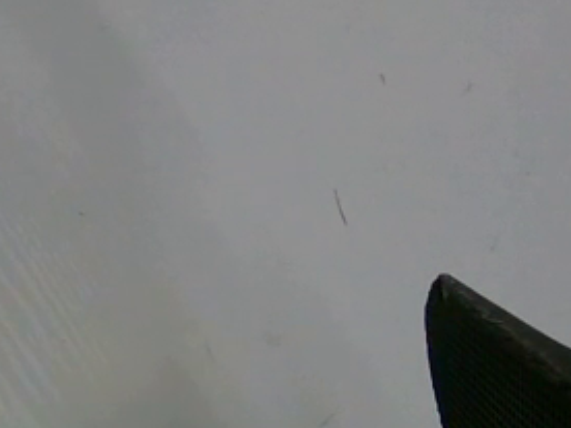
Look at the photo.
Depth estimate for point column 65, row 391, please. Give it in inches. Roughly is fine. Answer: 8 inches
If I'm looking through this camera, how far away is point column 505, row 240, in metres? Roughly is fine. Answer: 0.30 metres
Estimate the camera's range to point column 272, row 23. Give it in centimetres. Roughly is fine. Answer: 27 centimetres
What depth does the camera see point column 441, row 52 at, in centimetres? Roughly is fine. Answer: 31 centimetres
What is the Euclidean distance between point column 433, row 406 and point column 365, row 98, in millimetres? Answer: 105 millimetres
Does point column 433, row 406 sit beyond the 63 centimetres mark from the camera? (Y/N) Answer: N
